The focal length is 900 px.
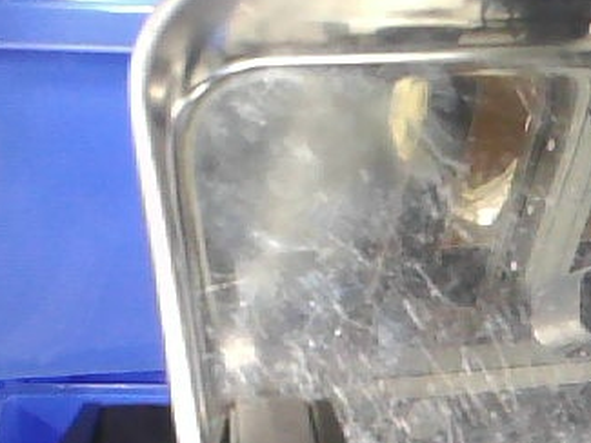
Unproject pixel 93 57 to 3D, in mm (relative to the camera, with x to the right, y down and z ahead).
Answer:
(-59, -48, 259)

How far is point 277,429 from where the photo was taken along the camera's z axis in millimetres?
104

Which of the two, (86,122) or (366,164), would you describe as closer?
(366,164)

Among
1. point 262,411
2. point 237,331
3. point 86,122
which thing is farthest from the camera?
point 86,122

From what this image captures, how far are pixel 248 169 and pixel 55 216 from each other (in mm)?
145

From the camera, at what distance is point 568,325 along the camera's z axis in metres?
0.201

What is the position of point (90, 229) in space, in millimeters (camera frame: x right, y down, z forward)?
(-72, 3, 312)

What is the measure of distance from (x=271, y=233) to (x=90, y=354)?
196mm

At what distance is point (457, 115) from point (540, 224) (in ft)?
0.104

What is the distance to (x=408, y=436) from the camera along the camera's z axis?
17.4 cm

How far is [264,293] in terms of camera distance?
172mm

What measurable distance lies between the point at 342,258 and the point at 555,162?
5.9 centimetres

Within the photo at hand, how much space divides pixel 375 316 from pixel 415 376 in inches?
0.53

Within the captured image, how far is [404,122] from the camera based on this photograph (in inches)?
7.51

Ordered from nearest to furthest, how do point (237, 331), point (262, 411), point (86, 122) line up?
point (262, 411) → point (237, 331) → point (86, 122)

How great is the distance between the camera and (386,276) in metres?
0.184

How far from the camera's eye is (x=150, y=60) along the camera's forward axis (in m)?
0.169

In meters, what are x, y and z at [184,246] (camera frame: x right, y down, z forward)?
(-0.020, 0.005, 0.165)

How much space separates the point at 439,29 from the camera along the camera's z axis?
0.188 meters

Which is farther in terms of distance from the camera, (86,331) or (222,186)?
(86,331)

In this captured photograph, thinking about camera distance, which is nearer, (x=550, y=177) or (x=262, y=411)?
(x=262, y=411)

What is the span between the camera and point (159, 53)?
170 mm

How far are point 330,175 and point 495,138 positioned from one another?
41 mm
